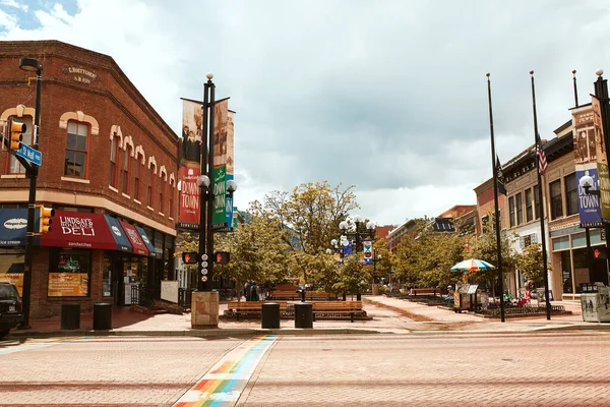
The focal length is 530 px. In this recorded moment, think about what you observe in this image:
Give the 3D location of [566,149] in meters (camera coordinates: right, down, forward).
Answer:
(16.89, -3.51, 34.34)

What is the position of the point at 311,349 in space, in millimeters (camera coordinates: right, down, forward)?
(158, 3495, 12750)

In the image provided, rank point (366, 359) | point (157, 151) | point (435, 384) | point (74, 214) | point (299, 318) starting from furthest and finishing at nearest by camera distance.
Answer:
point (157, 151), point (74, 214), point (299, 318), point (366, 359), point (435, 384)

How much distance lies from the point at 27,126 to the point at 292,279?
32.9 m

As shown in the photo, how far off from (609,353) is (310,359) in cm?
642

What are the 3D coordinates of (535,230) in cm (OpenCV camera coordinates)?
(1698, 199, 3925)

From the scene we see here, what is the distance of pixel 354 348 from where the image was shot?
511 inches

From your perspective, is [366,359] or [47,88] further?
[47,88]

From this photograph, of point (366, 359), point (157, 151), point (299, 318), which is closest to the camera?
point (366, 359)

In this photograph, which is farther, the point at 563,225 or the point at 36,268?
the point at 563,225

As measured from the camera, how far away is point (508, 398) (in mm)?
7160

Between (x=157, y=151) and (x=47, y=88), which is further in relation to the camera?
(x=157, y=151)

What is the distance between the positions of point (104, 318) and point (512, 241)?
2001 cm

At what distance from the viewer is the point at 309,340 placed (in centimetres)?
1538

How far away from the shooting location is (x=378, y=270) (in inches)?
2335

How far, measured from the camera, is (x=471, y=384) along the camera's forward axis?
815 cm

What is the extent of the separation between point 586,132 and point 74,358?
19.8m

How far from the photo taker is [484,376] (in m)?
8.73

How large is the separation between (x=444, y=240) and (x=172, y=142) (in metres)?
19.6

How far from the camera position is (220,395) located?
7.50 metres

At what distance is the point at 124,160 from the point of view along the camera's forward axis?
26625 millimetres

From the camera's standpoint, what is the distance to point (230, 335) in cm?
1748

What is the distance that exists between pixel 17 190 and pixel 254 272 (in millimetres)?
10507
